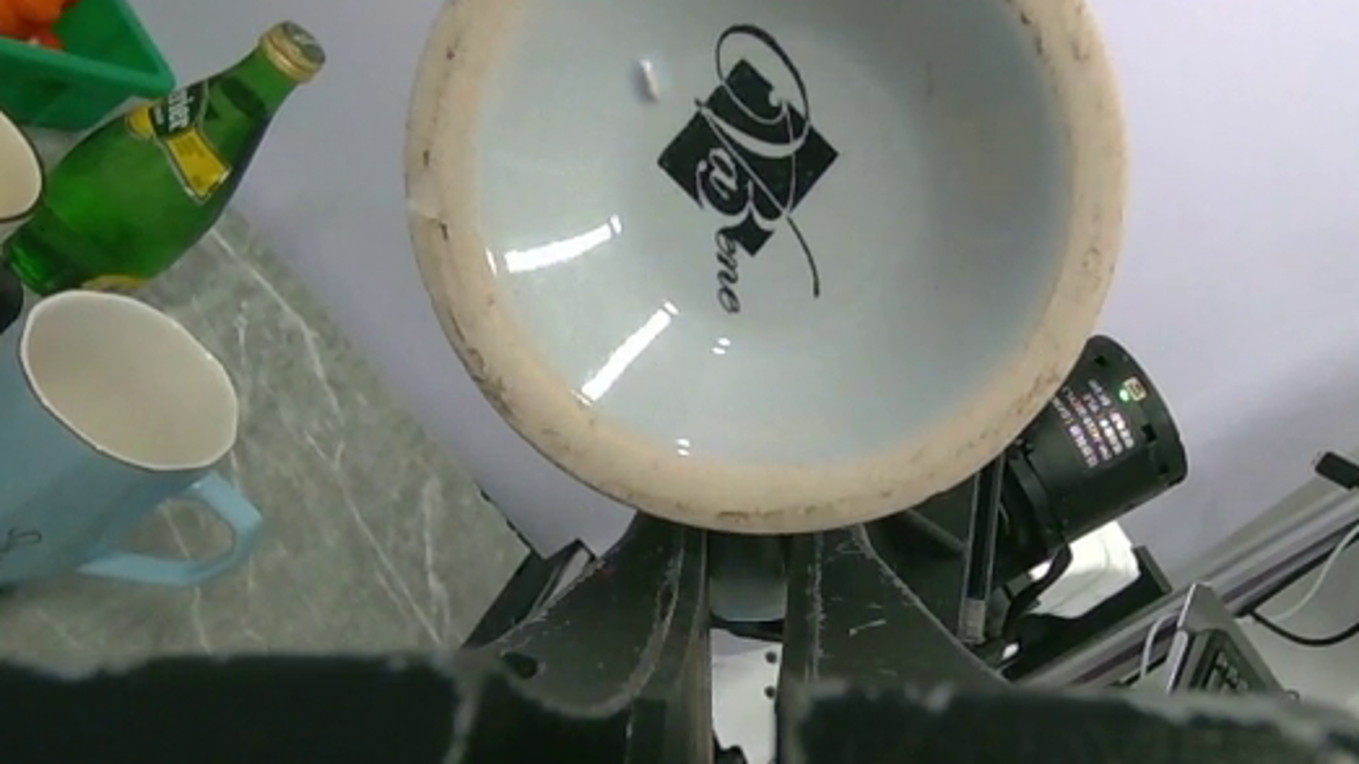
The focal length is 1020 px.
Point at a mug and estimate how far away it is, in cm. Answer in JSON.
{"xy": [113, 409], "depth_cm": 41.5}
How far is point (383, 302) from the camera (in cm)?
75.2
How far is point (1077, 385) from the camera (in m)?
0.318
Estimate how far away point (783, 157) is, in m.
0.105
